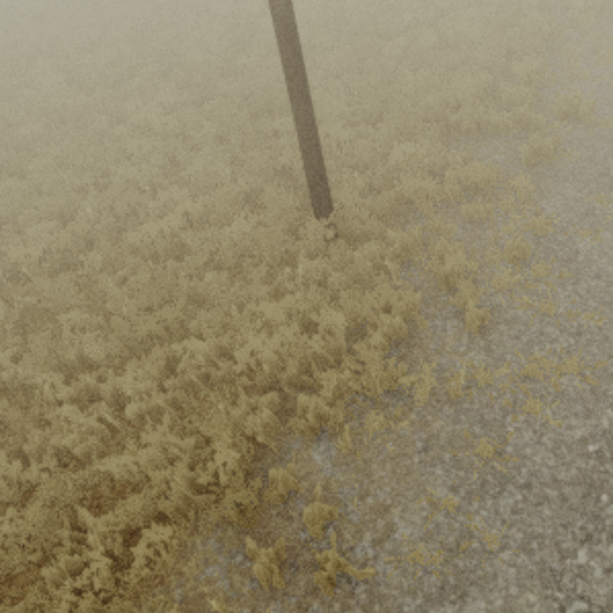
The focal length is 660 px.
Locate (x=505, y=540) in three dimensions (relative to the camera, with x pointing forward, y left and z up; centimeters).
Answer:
(570, -171, -196)

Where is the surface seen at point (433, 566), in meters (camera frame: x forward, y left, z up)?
(5.66, -1.08, -2.15)

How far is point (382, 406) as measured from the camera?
6.92m

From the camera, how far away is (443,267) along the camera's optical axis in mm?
7762

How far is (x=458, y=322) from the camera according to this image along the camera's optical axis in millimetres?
7568

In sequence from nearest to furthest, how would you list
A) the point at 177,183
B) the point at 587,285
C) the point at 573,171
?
the point at 587,285, the point at 573,171, the point at 177,183

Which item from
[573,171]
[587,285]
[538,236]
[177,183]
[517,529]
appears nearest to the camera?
[517,529]

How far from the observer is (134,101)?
1268cm

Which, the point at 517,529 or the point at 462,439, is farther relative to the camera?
the point at 462,439

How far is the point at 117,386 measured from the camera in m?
7.59

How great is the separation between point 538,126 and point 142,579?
8.47 metres

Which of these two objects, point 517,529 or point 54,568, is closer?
point 517,529

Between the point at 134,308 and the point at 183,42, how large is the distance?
8426 millimetres

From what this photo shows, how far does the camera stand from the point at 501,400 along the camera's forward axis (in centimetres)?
670

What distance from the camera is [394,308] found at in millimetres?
7583

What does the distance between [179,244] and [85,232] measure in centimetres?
142

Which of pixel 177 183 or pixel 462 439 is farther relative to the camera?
pixel 177 183

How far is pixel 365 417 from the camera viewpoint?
21.8ft

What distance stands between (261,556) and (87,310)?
179 inches

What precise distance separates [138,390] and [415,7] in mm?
11338

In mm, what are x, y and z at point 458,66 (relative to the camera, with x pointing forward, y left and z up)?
(12507, -3033, 4797)

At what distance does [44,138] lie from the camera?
13001mm

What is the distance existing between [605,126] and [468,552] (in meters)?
7.37
